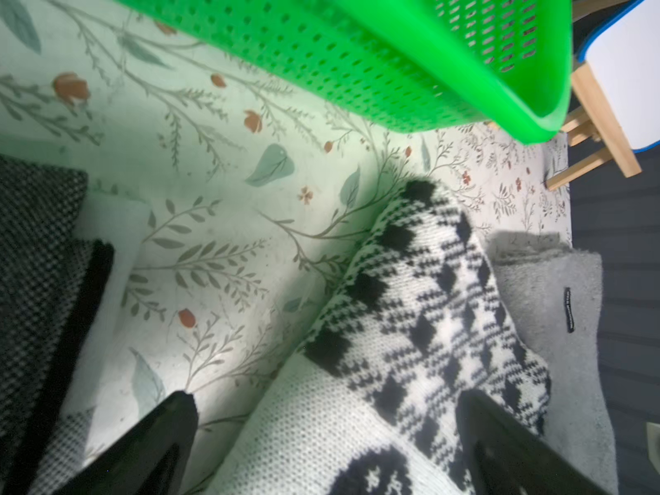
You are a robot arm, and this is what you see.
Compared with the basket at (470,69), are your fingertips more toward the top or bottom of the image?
Bottom.
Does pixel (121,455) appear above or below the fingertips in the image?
Below.
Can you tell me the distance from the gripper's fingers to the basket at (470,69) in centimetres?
12.3cm.
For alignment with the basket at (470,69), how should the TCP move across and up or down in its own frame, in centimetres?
Right: 5.4cm; up: 9.6cm.
